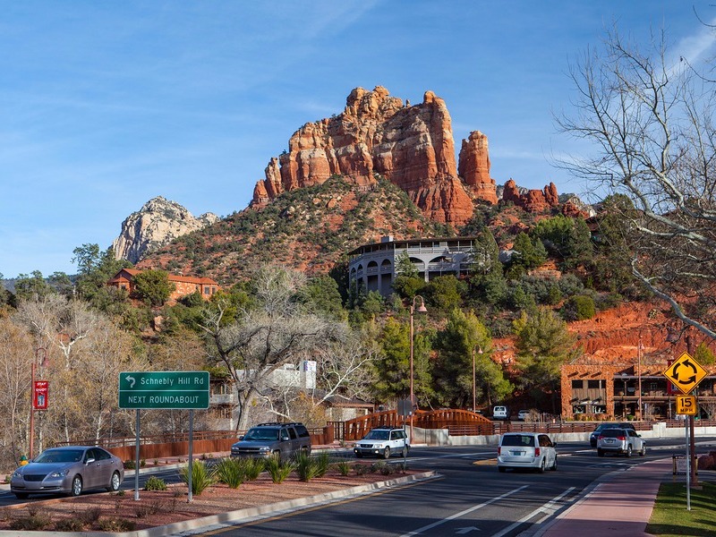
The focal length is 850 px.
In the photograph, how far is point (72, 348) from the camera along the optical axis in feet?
181

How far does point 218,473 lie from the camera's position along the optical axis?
22.0 meters

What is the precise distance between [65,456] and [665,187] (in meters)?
16.5

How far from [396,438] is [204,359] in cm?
2710

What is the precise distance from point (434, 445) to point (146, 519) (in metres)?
39.4

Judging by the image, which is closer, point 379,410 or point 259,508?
point 259,508

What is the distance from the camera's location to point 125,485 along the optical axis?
86.8 feet

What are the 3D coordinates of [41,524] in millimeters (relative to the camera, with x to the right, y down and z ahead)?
(-5381, 4346, 14508)

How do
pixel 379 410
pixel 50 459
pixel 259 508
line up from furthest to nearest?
pixel 379 410, pixel 50 459, pixel 259 508

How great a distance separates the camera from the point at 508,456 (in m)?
30.6

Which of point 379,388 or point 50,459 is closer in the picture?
point 50,459

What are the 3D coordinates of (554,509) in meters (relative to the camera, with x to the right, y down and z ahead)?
(4.53, 5.56, 19.67)

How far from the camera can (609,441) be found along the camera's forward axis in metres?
42.3

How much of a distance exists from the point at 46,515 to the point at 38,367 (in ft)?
120

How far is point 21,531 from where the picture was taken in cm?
1412

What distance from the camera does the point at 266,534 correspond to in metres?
14.8

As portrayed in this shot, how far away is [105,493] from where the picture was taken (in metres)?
21.5

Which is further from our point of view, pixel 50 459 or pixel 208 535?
pixel 50 459

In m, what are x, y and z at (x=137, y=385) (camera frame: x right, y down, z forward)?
(-5.17, 2.74, 19.98)

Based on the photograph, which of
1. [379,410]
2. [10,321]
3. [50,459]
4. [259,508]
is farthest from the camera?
[379,410]

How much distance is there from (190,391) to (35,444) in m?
30.5

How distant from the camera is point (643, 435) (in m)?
64.4

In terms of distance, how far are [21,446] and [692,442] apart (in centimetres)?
3695
